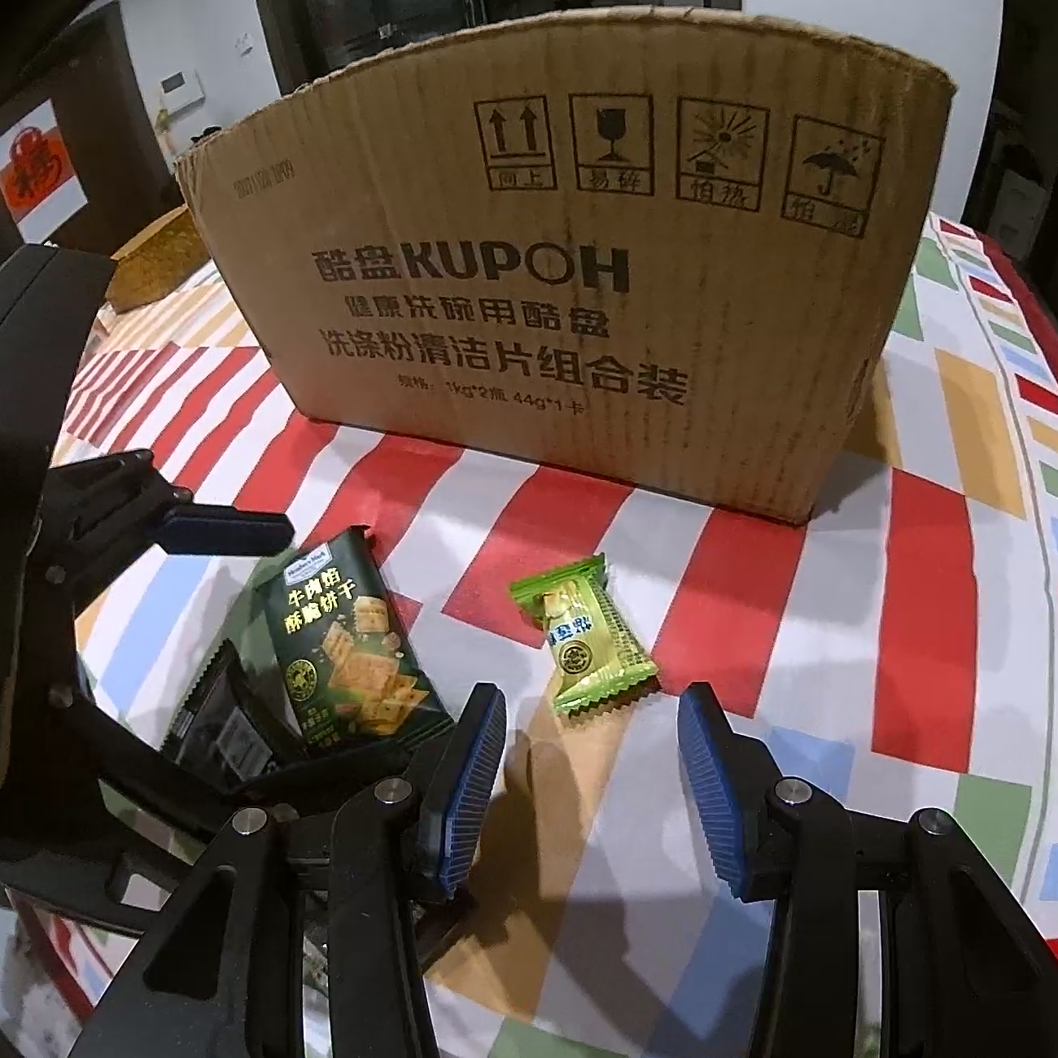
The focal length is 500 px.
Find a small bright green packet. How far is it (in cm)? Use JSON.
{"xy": [600, 659], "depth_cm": 13.9}
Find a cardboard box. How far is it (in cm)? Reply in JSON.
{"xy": [622, 244], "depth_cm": 9.6}
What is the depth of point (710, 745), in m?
0.10
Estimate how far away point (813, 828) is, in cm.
6.8
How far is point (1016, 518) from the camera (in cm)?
16.3
